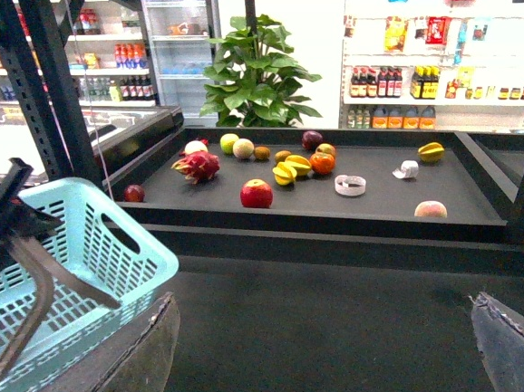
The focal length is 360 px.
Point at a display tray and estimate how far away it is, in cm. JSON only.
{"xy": [316, 333], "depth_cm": 66.1}
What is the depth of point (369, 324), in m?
0.676
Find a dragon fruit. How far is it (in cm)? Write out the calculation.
Pixel: (199, 166)
Opposite edges: (186, 156), (213, 176)
Apparent size = sqrt((213 - 186)^2 + (176 - 156)^2) = 34 px
Actual size ≈ 11.3 cm
Distance = focal length * actual size / apparent size = 360 * 11.3 / 34 = 119.6 cm
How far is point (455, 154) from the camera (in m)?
1.418
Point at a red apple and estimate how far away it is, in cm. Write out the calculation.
Pixel: (256, 191)
Opposite edges: (240, 193), (272, 193)
Apparent size = 272 - 240 = 32 px
Actual size ≈ 9.1 cm
Distance = focal length * actual size / apparent size = 360 * 9.1 / 32 = 102.4 cm
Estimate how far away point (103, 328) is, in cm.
45.6
